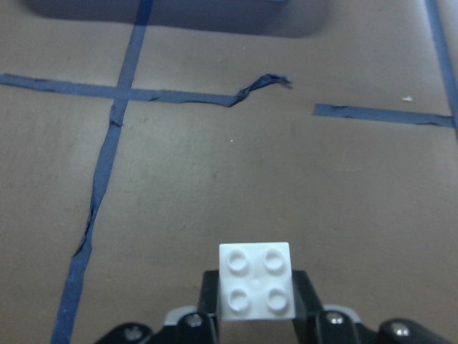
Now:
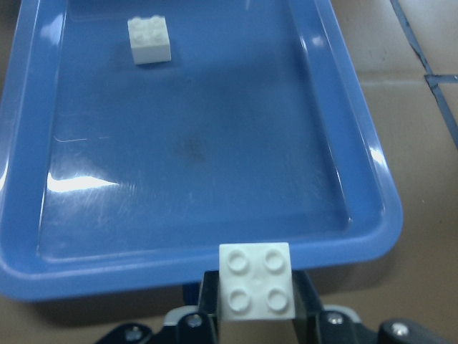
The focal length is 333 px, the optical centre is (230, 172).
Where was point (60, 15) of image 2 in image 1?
out of view
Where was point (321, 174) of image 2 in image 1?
out of view
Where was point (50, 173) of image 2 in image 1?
out of view
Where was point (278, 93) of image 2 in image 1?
out of view
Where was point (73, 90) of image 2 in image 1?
out of view
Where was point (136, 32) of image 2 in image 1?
out of view
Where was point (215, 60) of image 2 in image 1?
out of view
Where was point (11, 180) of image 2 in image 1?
out of view
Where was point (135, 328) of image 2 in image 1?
on the gripper
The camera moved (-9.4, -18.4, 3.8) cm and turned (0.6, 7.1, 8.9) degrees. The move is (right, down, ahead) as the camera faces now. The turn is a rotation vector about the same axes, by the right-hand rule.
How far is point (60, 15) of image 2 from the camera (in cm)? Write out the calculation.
Match in image 1: out of view, so can't triangulate
Estimated depth ≈ 30.7 cm
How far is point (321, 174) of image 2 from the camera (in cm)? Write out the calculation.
Match in image 1: out of view, so can't triangulate
Estimated depth ≈ 26.3 cm
